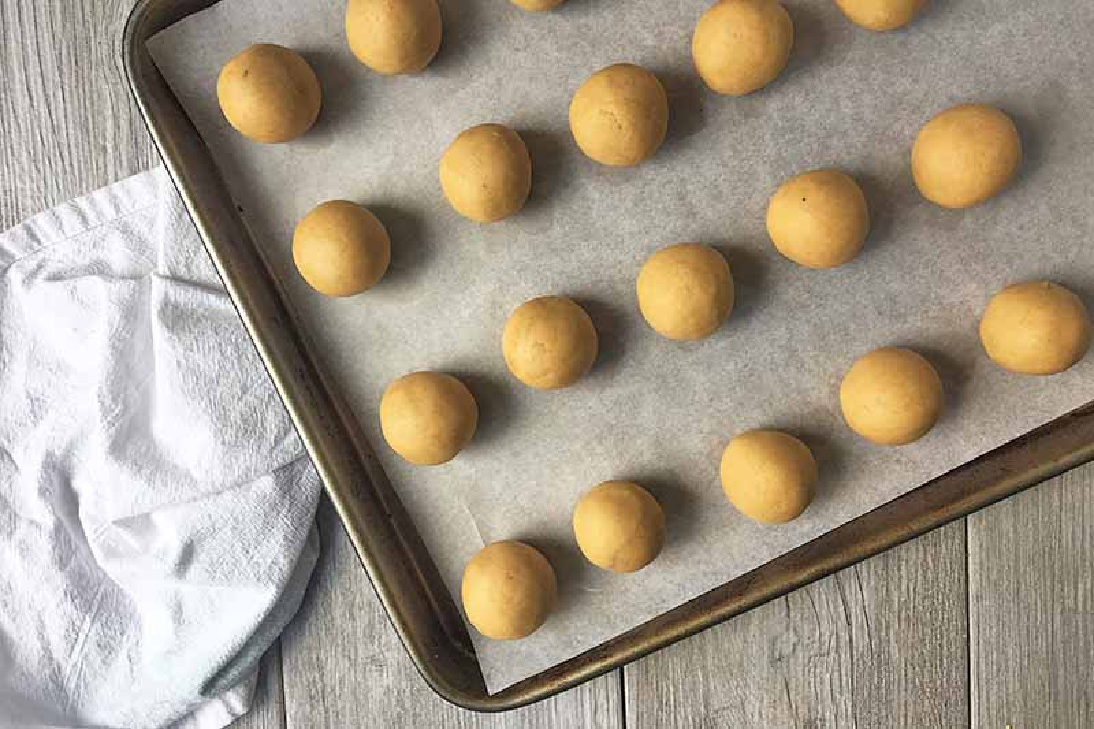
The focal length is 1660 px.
the surface at (1033, 395) depth value: 49 cm
the dough ball at (966, 155) camera depth: 47 cm
est. distance the dough ball at (966, 155) to the wood plank at (826, 654): 17 cm
camera range to the wood plank at (826, 654): 53 cm
camera range to the surface at (657, 144): 48 cm
